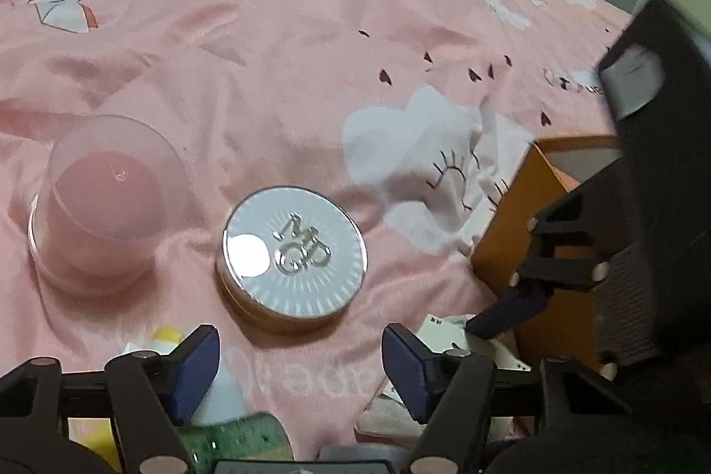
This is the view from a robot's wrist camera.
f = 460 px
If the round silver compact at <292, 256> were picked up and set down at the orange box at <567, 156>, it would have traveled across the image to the right.
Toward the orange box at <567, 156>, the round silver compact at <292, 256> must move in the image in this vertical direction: up.
